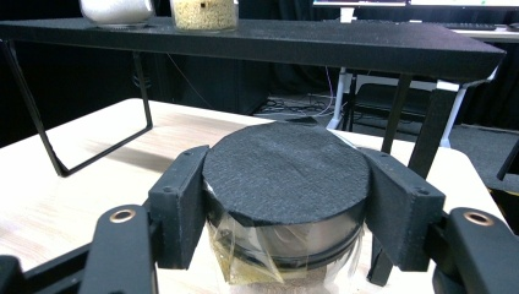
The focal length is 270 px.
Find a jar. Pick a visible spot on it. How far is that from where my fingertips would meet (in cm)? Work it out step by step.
Where the fingertips would meet: at (279, 162), depth: about 11.2 cm
Jar: at (198, 15), depth: about 21.2 cm
Ahead = object depth - fingertip depth = 21.2 - 11.2 = 10.0 cm
Right of the fingertips: about -5.7 cm
Down from the fingertips: about -11.1 cm
Straight-line distance = sqrt(ahead^2 + right^2 + down^2) = sqrt(10.0^2 + (-5.7)^2 + (-11.1)^2) = 16.0 cm
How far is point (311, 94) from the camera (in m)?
2.366
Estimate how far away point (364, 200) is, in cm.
6.5
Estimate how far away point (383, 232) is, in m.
0.077
